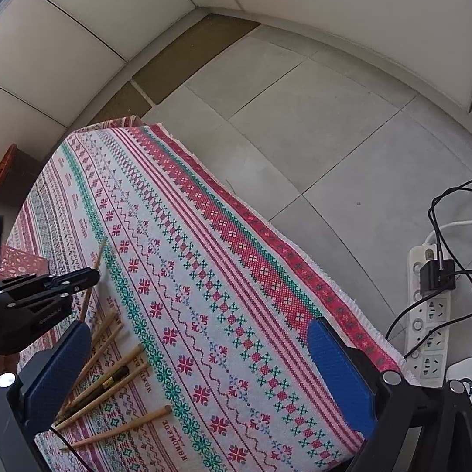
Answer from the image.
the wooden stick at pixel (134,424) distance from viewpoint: 21.1 centimetres
